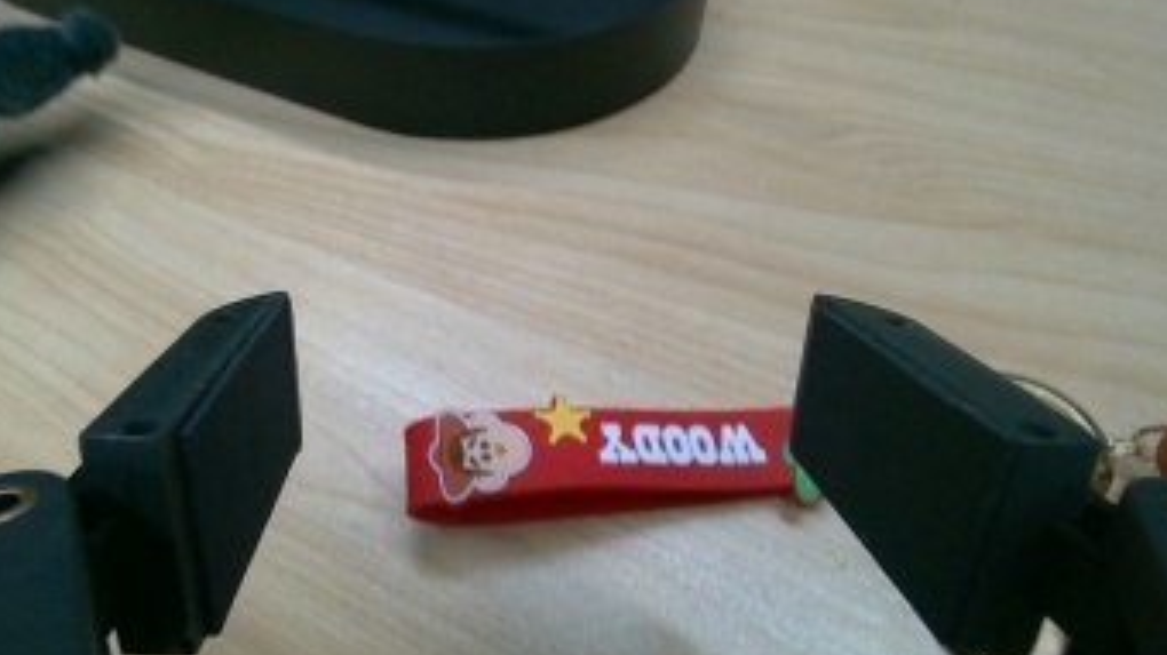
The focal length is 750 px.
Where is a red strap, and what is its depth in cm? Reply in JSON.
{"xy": [592, 457], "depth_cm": 13.2}
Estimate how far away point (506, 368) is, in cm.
16.1
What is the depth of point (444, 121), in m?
0.208
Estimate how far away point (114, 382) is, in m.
0.160
